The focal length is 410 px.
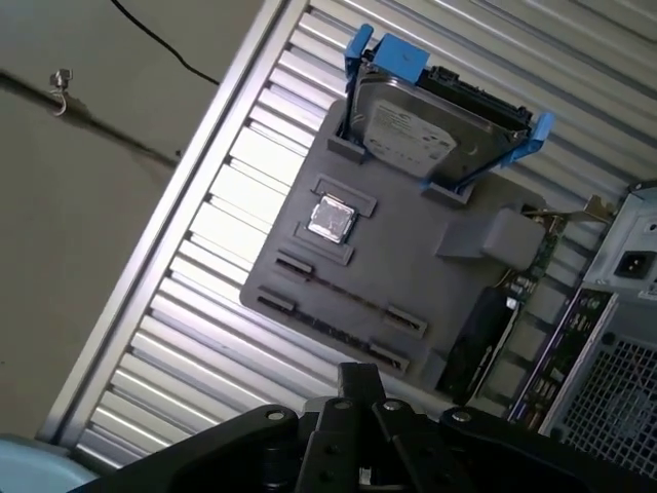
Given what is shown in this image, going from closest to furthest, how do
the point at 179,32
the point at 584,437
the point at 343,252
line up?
the point at 584,437 < the point at 343,252 < the point at 179,32

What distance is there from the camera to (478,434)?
0.10m

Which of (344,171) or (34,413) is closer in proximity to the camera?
(344,171)

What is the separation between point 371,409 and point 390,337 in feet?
0.83

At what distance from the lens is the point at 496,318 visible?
0.30 m

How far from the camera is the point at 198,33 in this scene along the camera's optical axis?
1.14 meters

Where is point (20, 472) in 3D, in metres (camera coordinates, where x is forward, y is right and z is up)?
(0.335, -0.257, -0.185)

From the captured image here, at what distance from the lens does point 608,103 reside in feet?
1.22

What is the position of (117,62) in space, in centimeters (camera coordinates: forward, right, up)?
(117.1, -61.7, 55.0)

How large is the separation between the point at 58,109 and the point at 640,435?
653mm

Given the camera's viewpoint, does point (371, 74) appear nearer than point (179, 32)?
Yes

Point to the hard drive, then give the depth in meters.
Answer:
[436, 129], 0.249 meters

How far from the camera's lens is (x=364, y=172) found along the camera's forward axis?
36.4cm

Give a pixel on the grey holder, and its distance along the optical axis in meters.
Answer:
(411,257), 0.365 meters

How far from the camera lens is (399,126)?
0.27 metres

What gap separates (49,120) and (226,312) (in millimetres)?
1156

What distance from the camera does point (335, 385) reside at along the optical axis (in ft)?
1.22

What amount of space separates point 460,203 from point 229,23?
42.55 inches

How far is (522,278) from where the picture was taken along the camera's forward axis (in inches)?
11.77
